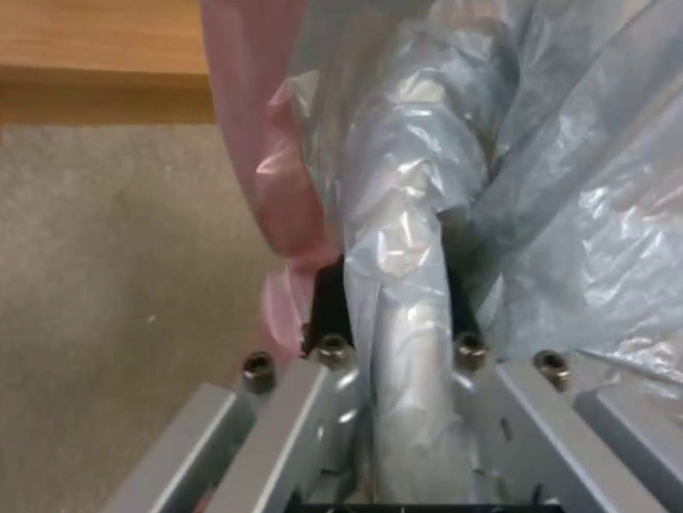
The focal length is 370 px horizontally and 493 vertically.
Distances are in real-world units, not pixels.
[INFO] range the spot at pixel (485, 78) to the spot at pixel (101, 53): 29 centimetres
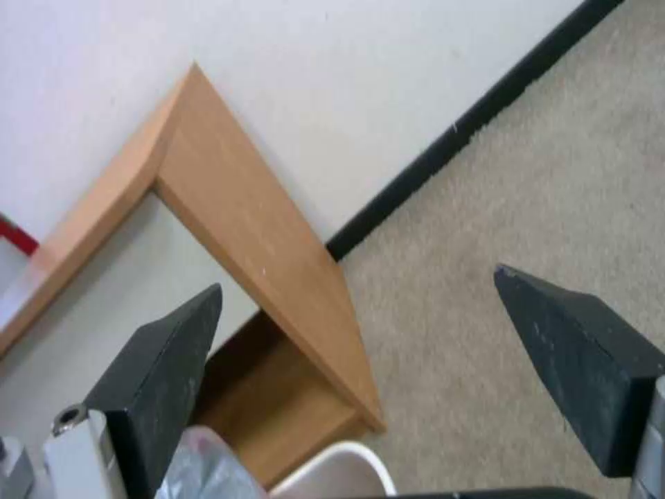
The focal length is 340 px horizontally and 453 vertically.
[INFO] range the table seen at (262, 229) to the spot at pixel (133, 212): 19 centimetres
